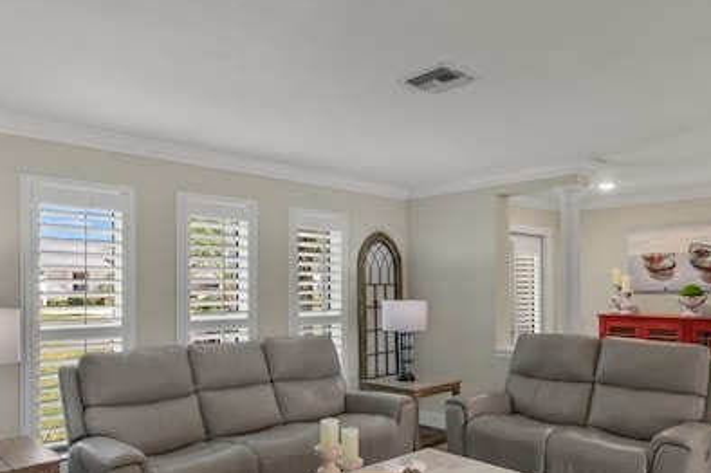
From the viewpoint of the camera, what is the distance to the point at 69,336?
3.67 m

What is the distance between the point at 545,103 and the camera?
3320 millimetres

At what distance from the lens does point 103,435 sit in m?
3.06

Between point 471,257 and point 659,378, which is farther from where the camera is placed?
point 471,257

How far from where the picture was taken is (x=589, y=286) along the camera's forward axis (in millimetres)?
6846

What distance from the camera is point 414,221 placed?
6.00 meters

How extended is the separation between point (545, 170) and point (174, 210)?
3.09m

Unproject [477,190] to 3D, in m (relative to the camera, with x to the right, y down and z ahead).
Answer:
(1.16, -0.42, 5.46)

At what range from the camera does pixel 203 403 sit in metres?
3.54

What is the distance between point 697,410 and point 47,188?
4260 mm

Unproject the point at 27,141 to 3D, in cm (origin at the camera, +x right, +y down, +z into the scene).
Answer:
(-204, -58, 363)

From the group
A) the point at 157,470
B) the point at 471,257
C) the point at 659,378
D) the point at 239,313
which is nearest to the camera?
the point at 157,470

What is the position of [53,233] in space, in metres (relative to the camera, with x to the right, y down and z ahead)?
(-1.91, -0.01, 3.63)

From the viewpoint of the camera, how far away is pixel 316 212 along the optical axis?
5154 millimetres

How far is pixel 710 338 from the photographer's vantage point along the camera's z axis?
208 inches

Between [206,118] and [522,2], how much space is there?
2101 mm

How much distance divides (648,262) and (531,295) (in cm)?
141

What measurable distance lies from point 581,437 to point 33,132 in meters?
3.87

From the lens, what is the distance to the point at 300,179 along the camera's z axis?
504cm

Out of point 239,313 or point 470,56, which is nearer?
point 470,56

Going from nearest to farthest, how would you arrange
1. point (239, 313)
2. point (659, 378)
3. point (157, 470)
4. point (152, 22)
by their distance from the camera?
point (152, 22) < point (157, 470) < point (659, 378) < point (239, 313)

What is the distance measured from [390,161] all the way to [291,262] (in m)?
1.20

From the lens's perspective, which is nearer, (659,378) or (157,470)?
(157,470)
